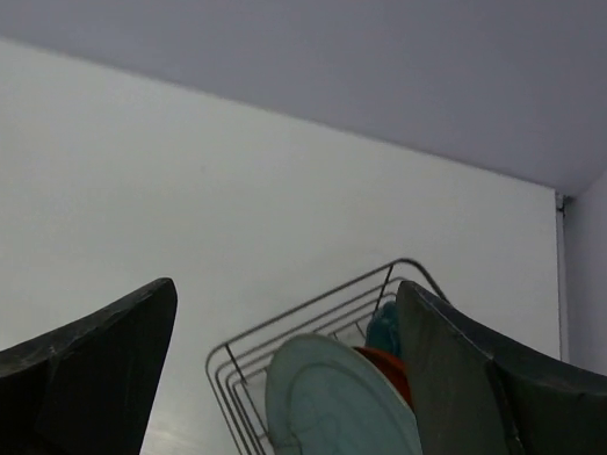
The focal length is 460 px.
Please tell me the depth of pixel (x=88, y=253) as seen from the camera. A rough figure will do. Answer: 57 cm
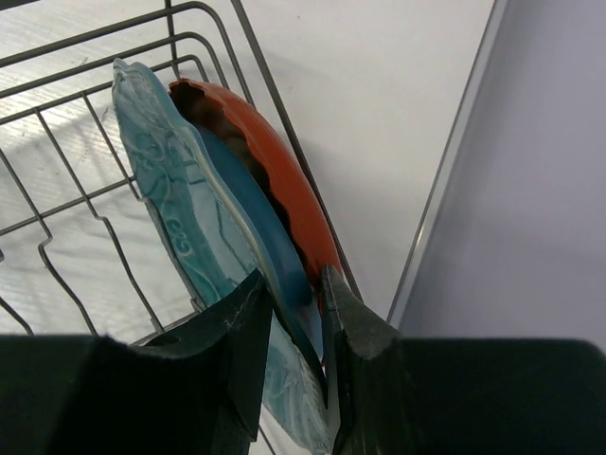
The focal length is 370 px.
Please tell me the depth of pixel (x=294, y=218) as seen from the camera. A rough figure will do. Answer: 14 cm
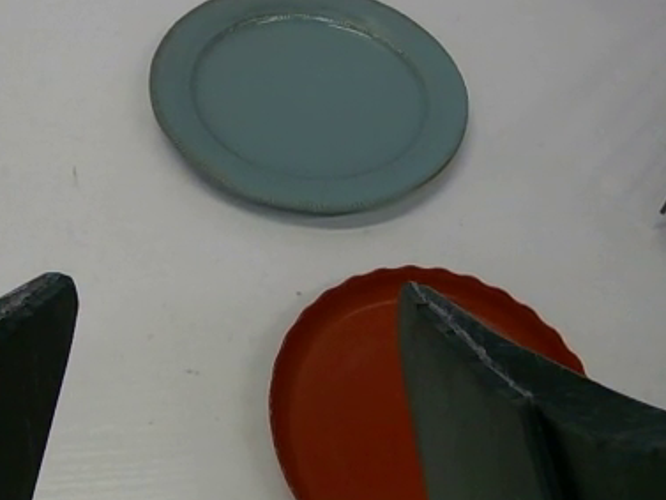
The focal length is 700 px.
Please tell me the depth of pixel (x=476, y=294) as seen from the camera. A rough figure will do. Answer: 41 cm
